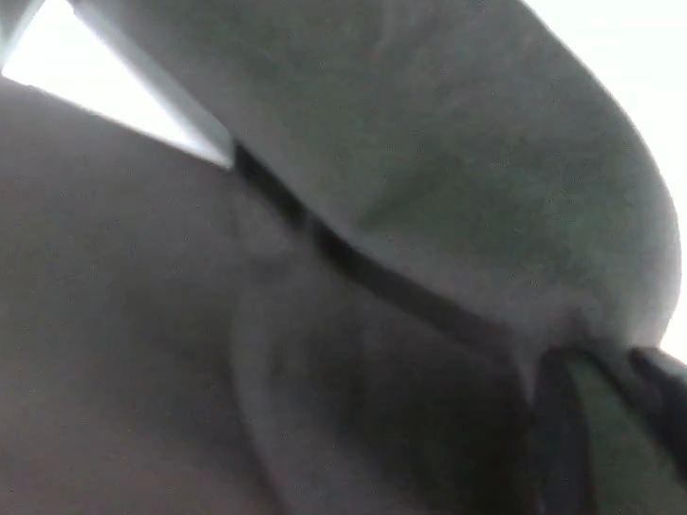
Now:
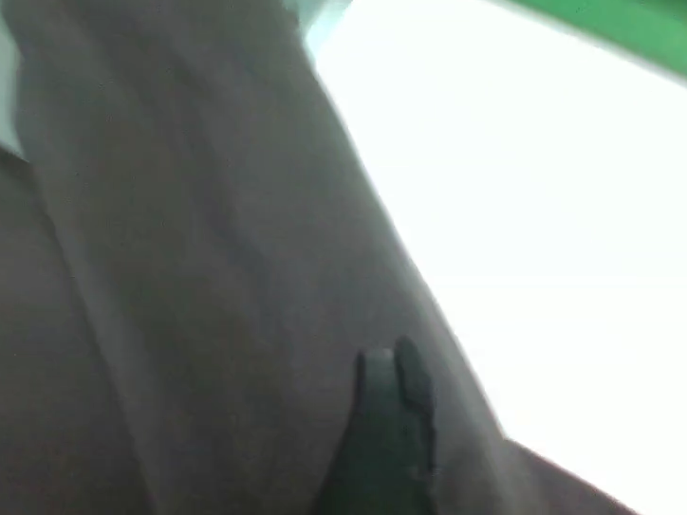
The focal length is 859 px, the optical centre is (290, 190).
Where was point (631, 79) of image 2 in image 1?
out of view
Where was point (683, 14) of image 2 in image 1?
out of view
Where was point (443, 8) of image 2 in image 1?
out of view
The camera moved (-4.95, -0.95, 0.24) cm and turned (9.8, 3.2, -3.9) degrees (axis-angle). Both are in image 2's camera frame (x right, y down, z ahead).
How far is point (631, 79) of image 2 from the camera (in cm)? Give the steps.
In image 1: out of view, so can't triangulate
Depth by eye: about 22.2 cm
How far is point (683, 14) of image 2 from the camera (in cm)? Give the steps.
In image 1: out of view, so can't triangulate
Depth by eye: about 22.2 cm
